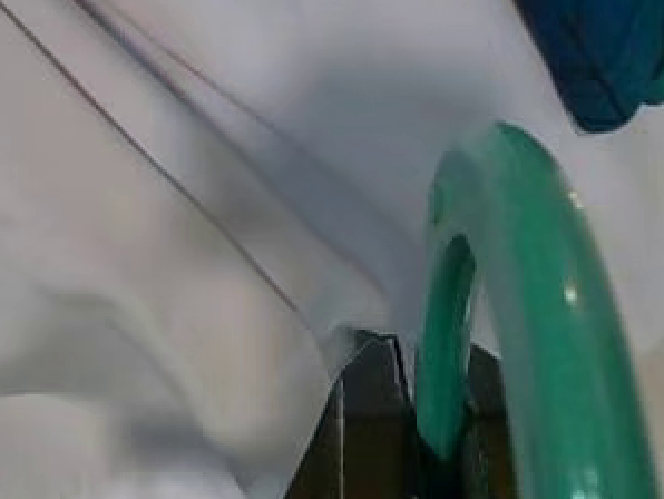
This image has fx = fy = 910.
3D distance between the spot at (506, 130) and the spot at (241, 214) (m): 0.065
the spot at (14, 223)–the spot at (148, 174) distance (m): 0.018
distance from the spot at (235, 70) to the spot at (226, 315) (m): 0.034
camera range to the spot at (148, 174) (m): 0.124
the spot at (41, 206) z-depth (m): 0.120
the spot at (506, 130) or the spot at (226, 315) farther away: spot at (226, 315)
the spot at (235, 70) depth value (m): 0.125
